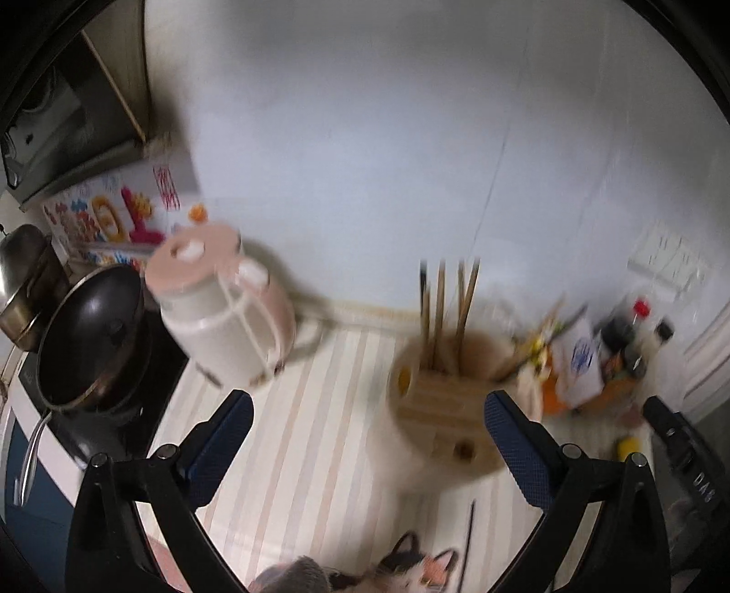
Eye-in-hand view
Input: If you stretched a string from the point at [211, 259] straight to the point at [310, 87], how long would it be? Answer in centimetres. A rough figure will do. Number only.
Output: 21
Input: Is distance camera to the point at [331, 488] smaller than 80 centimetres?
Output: yes
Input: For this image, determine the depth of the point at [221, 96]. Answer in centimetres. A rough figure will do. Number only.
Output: 22
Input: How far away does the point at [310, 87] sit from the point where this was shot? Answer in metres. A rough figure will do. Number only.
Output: 0.21
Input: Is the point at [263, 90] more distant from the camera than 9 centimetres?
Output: yes
